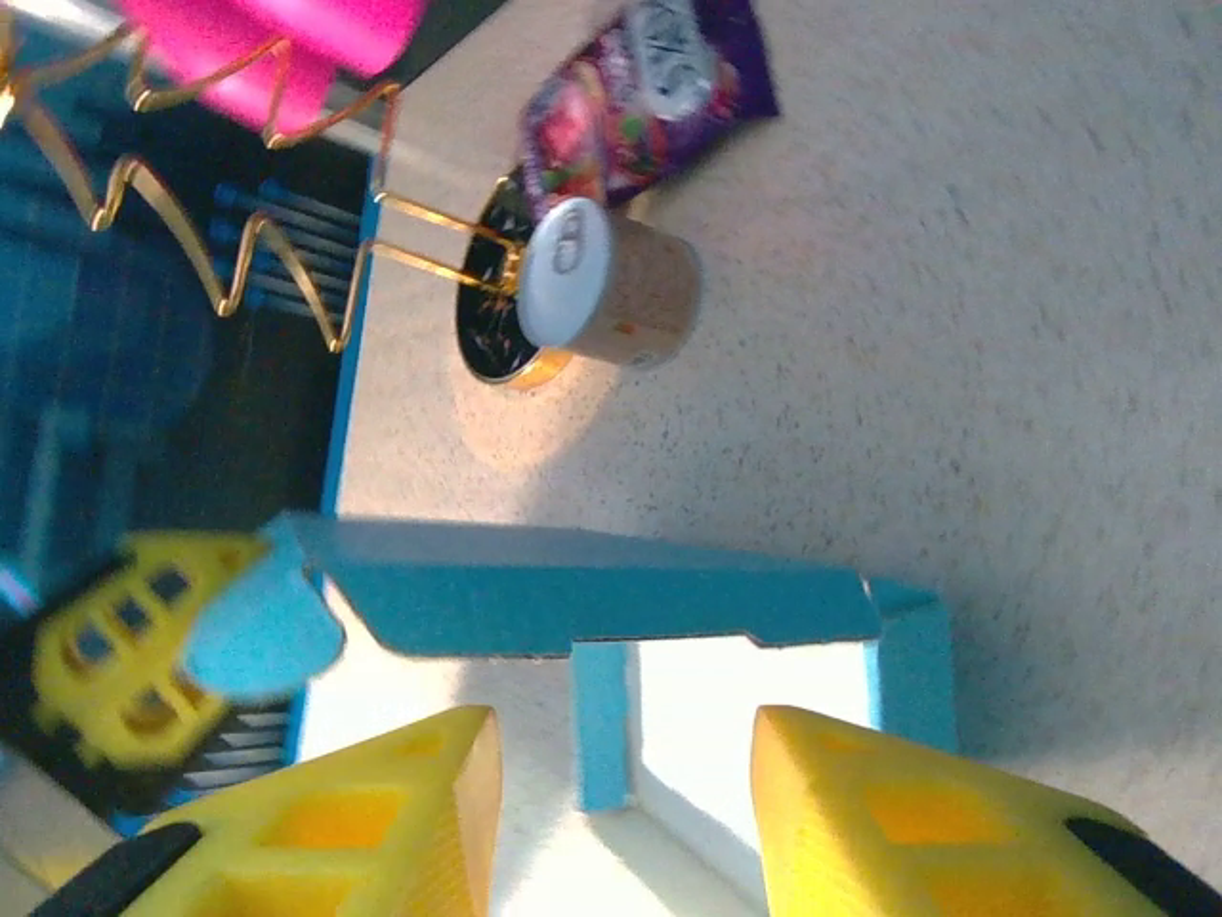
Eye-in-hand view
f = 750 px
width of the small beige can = 9.4 centimeters.
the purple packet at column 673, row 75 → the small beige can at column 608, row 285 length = 11.9 centimeters.
